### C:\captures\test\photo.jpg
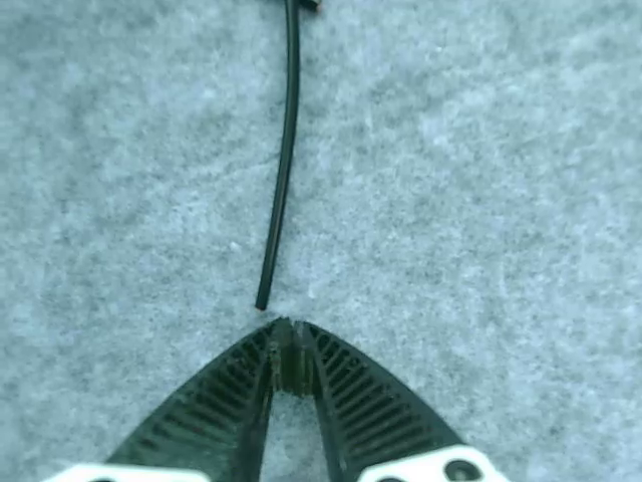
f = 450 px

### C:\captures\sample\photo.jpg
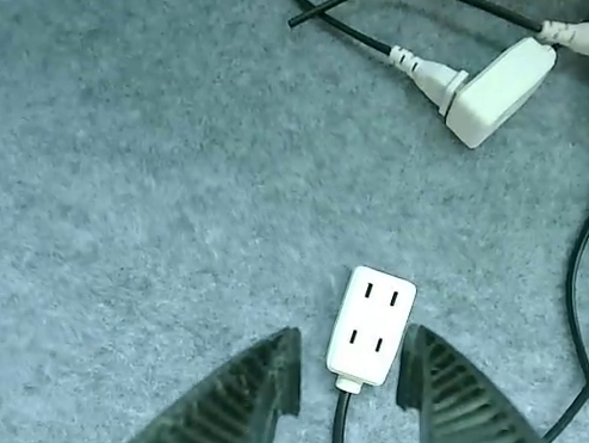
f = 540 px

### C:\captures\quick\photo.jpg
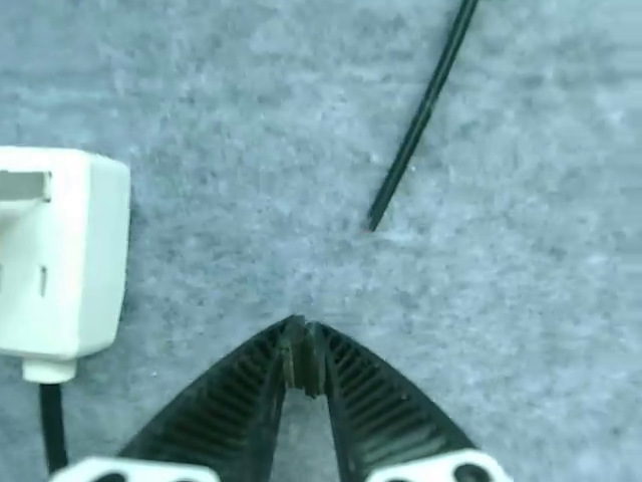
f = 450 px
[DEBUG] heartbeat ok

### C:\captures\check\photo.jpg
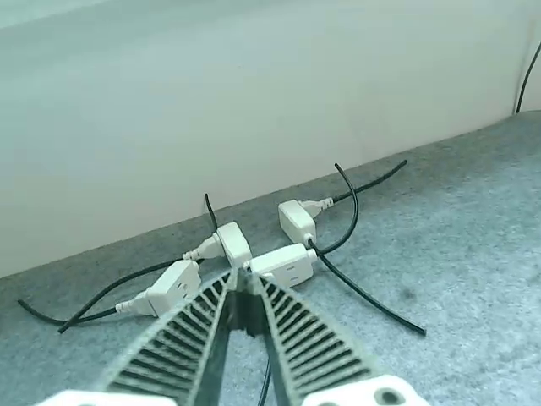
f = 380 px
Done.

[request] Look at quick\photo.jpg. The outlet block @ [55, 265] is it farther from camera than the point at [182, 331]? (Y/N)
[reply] N
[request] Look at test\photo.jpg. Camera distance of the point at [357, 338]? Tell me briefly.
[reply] Approximately 124 mm.
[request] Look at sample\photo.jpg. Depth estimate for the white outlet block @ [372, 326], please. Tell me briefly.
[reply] Somewhere near 236 mm.
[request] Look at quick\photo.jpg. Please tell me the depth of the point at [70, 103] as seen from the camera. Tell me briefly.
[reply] About 178 mm.
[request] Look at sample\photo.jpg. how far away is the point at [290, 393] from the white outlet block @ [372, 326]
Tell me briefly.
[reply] The distance is about 125 mm.
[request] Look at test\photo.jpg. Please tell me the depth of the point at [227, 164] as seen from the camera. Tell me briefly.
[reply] Close to 124 mm.
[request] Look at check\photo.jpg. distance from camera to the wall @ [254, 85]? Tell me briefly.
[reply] 409 mm from the camera.
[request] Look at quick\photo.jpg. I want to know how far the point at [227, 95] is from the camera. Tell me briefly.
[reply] Approximately 172 mm.
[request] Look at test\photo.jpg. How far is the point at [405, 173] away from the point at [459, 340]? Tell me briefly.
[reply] Looks like 47 mm.
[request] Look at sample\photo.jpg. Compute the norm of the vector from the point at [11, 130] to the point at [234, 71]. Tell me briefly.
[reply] It's about 112 mm.
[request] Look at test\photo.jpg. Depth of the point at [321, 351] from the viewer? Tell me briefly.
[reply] Looks like 108 mm.
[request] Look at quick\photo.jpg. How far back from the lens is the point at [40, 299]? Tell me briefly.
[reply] About 153 mm.
